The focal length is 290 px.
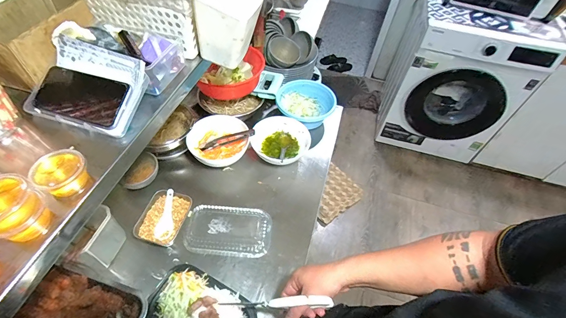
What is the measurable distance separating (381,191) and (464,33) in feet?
3.219

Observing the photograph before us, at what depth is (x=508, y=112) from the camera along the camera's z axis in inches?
64.83

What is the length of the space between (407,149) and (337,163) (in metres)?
0.476

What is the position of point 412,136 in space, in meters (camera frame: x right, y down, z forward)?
(0.840, -0.149, 1.937)

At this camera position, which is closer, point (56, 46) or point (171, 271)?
point (56, 46)

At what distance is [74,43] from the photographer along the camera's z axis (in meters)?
0.438

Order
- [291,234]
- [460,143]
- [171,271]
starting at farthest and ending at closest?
[460,143], [291,234], [171,271]

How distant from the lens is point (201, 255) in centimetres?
70.2

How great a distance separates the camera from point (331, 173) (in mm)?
1865

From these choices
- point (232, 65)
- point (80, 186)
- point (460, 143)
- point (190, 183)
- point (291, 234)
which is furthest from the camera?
point (460, 143)

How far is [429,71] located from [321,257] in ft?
3.777

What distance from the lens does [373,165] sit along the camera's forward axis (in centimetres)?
203.4

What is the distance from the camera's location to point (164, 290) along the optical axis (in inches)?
24.22

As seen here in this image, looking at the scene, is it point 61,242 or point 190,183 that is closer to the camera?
point 61,242

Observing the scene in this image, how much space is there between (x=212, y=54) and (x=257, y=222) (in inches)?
16.26

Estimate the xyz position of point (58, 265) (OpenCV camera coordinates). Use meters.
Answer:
(-0.483, 0.230, 0.622)

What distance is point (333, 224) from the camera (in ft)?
5.564

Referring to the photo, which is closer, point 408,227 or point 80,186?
point 80,186

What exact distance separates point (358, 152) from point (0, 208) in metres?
1.978

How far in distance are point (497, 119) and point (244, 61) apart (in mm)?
1532

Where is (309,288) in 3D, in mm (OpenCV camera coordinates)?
(46, 234, 536)

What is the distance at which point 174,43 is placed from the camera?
51.6cm

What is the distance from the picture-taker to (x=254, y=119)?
1019 mm
